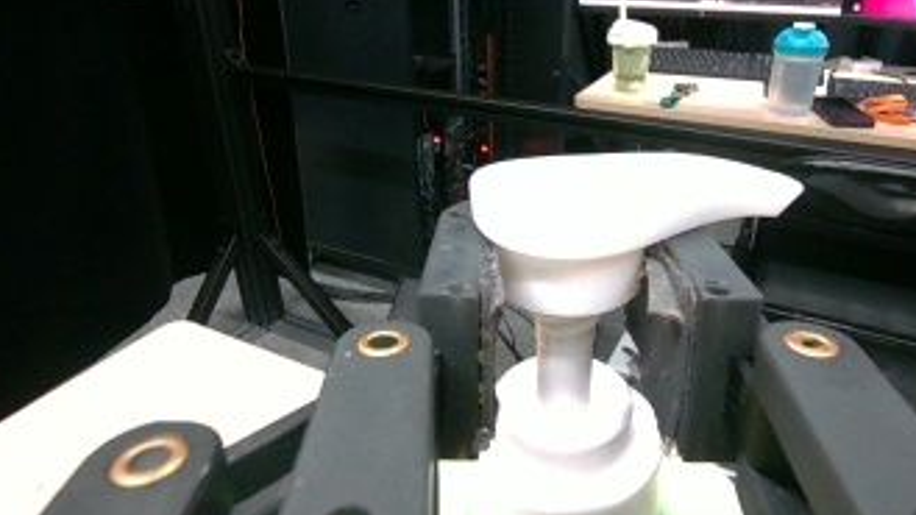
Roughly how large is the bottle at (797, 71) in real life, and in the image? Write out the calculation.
Actual span ~ 15.9 cm
Edges: (790, 114), (805, 23)
Apparent span = sqrt((805 - 790)**2 + (114 - 23)**2) = 92 px
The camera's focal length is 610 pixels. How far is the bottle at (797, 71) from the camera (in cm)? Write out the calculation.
Depth = focal length * actual span / apparent span = 610 * 15.9 / 92 = 105.4 cm
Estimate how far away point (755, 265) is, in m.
1.215
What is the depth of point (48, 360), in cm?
135.3
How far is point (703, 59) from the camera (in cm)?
142.5
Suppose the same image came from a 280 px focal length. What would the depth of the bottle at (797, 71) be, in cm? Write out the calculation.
Depth = focal length * actual span / apparent span = 280 * 15.9 / 92 = 48.4 cm
